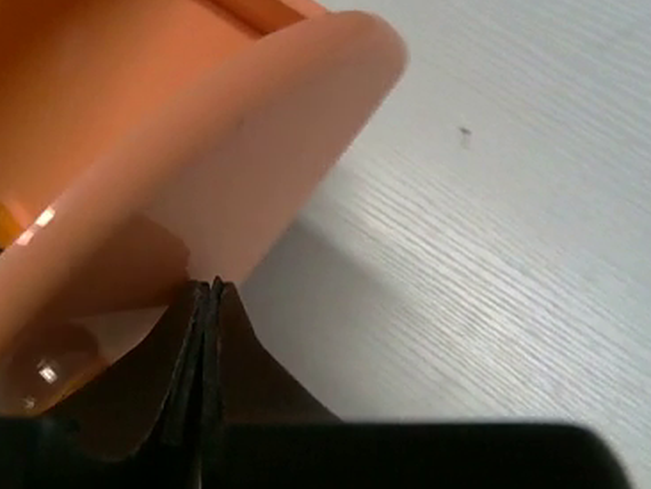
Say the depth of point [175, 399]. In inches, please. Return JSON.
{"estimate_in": 3.4}
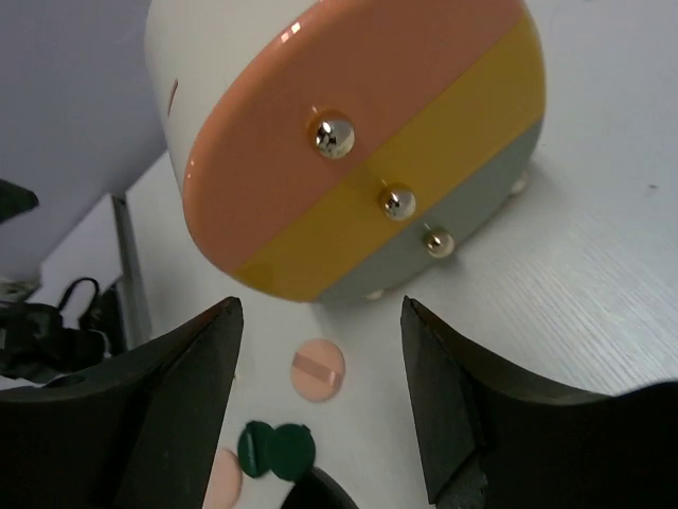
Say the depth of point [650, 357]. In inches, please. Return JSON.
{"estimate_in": 10.9}
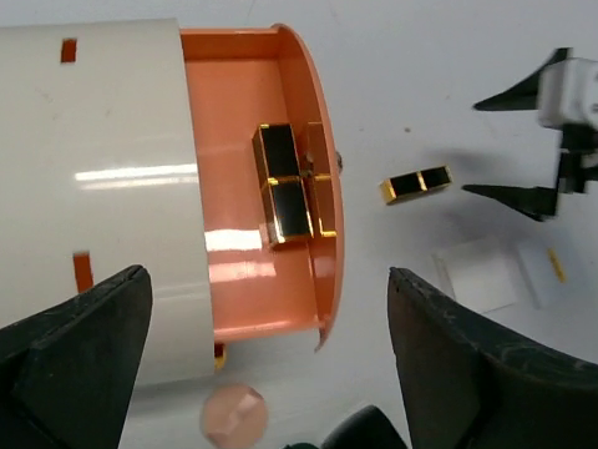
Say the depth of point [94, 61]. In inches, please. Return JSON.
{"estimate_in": 9.3}
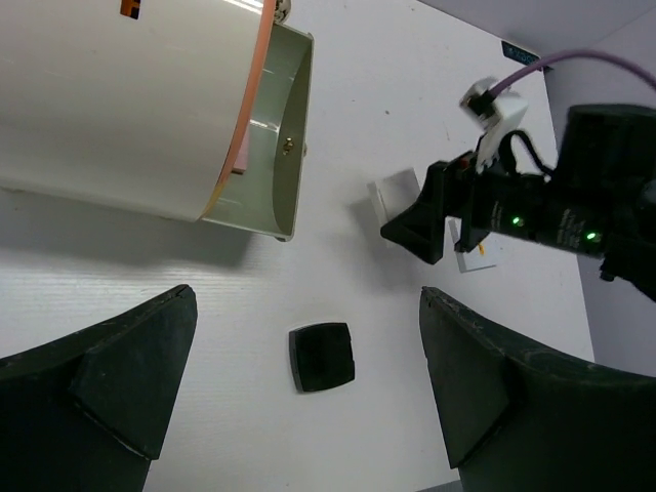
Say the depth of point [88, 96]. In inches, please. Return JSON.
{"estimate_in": 7.3}
